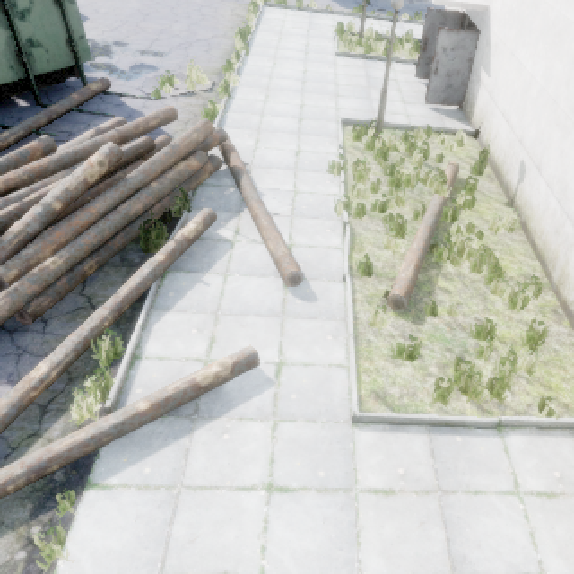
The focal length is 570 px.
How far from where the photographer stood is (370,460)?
23.1 ft

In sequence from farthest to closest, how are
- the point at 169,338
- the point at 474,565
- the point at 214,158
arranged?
the point at 214,158 → the point at 169,338 → the point at 474,565

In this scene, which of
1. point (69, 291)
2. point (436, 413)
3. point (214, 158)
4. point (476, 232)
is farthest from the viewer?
point (214, 158)

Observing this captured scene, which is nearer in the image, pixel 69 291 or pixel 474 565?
pixel 474 565

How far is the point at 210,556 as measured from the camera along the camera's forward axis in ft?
20.2

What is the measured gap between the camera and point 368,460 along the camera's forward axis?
705cm

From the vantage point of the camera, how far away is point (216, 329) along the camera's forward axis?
8.83m

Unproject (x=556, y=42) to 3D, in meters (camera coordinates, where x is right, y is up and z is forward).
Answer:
(5.16, 4.68, 10.21)

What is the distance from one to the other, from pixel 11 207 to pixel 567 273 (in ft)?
29.7

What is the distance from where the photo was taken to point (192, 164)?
456 inches

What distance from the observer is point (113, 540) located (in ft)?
20.7

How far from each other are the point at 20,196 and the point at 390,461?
722 centimetres

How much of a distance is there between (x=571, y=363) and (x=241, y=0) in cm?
2246

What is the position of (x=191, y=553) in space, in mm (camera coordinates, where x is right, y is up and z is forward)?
(-937, -2735, 6188)

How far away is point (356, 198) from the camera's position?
12127mm

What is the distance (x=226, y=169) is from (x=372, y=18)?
15816 mm

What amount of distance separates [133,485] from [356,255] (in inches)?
216

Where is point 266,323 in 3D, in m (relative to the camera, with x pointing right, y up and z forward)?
(-0.26, -0.55, 8.95)

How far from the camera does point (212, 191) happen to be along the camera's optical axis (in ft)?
39.6

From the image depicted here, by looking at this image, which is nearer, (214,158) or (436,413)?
(436,413)

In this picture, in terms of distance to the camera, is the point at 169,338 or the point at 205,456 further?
the point at 169,338

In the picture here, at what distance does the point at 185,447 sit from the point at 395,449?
2.57m

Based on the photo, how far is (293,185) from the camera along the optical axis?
40.7 feet
